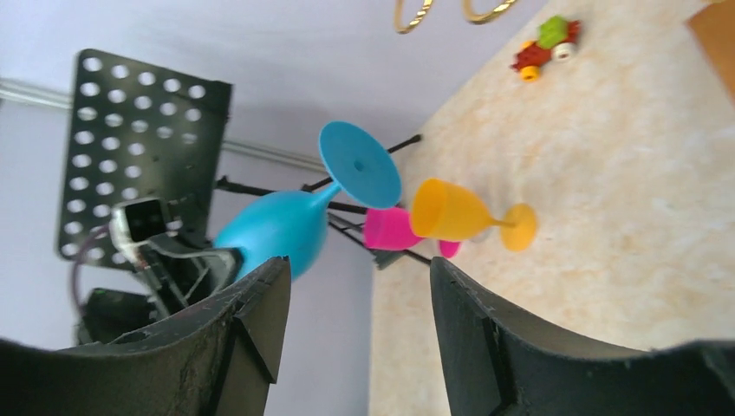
In which direction, rightward or leftward from the camera, would a sideways sweep of the yellow goblet at [450, 212] bring it into contact with the blue goblet at [279, 227]? -> leftward
If this photo were flipped horizontally, left to right, would the blue goblet at [279, 227] be on the left or right side of the yellow goblet at [450, 212]? -> right
If I tell someone to run a cable straight from the camera to one object, which needs more cable, the yellow goblet at [450, 212] or the blue goblet at [279, 227]? -> the yellow goblet
First claim: the blue goblet at [279, 227] is not nearer the camera than the yellow goblet at [450, 212]. Second claim: the yellow goblet at [450, 212] is not nearer the camera than the blue goblet at [279, 227]. Which is mistaken, the first claim or the second claim? -> the first claim
